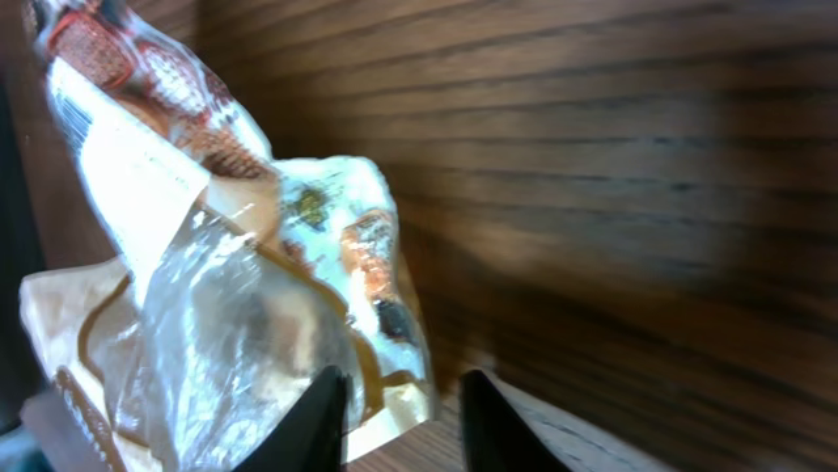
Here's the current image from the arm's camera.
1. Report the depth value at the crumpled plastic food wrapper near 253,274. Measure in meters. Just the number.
0.098
